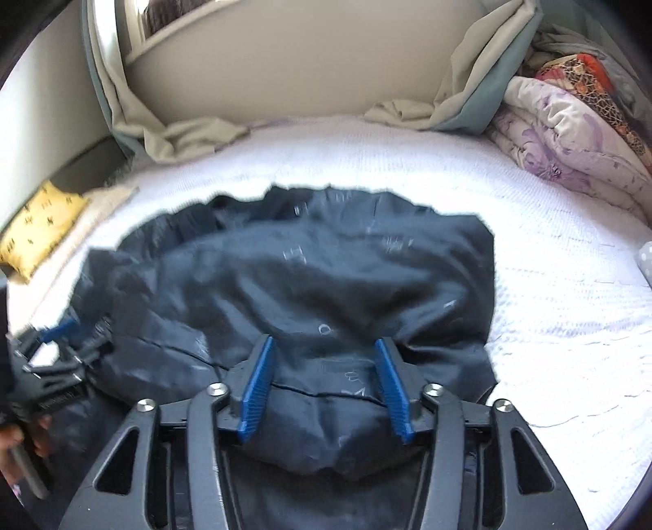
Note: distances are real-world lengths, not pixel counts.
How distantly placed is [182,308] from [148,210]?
44.7cm

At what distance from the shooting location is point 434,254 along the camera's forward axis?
5.56 inches

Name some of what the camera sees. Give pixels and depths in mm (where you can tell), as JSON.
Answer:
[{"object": "jacket", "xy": [306, 285], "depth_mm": 148}, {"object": "bed", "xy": [550, 285]}]

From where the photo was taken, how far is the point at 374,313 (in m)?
0.137

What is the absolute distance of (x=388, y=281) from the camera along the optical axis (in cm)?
13.7

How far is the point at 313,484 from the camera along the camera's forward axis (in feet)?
0.346

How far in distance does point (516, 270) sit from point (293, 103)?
765 millimetres

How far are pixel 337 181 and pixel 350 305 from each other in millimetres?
289

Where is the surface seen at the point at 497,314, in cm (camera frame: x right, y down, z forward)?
(14.7, 2.9, 17.5)

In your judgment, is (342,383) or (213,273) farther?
(213,273)

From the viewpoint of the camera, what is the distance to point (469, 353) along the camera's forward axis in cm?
11.6

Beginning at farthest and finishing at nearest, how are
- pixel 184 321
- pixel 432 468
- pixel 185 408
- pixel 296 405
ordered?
1. pixel 184 321
2. pixel 296 405
3. pixel 185 408
4. pixel 432 468

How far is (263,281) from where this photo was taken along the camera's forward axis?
0.520 ft

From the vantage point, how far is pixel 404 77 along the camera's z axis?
53.5cm

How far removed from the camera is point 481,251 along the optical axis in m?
0.148

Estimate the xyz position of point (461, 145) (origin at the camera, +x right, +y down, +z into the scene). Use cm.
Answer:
(29.3, -28.5, 42.2)

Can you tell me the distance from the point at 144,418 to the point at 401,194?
1.129ft

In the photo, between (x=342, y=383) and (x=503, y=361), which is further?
(x=503, y=361)
